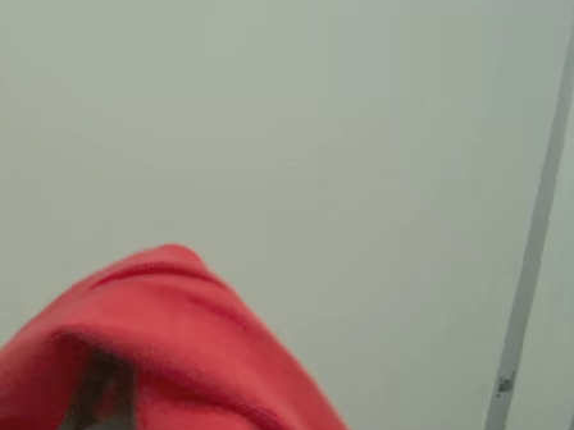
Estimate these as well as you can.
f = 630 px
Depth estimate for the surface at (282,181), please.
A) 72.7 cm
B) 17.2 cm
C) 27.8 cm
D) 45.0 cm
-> A)
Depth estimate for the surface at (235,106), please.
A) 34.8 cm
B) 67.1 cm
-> B)
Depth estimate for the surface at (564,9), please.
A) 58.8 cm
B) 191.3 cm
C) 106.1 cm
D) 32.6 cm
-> C)
